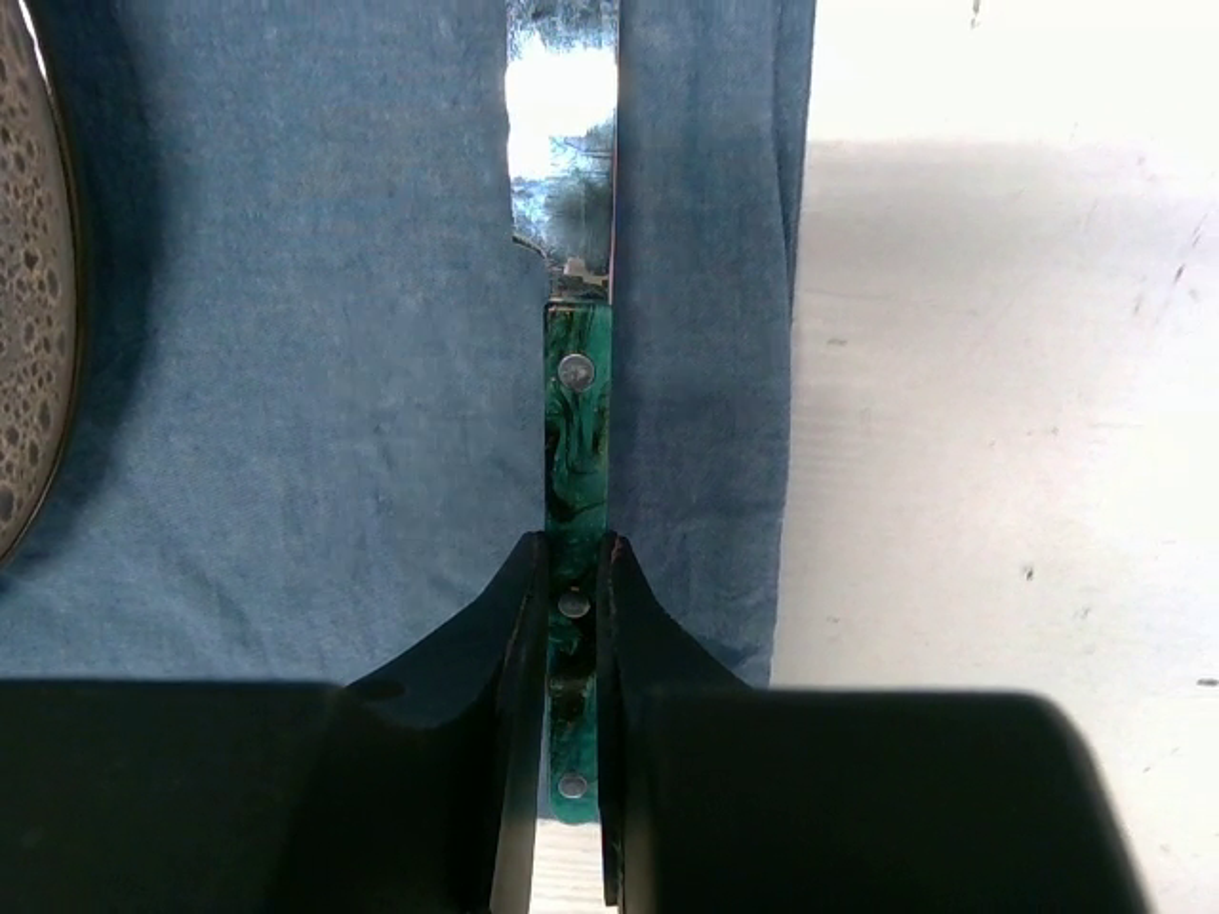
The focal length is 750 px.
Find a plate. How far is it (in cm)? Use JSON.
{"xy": [29, 286], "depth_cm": 13.5}
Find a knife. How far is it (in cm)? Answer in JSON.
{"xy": [578, 400], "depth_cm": 13.1}
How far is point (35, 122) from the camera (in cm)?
12.1
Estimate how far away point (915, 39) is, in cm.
12.3
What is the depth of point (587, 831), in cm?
19.9
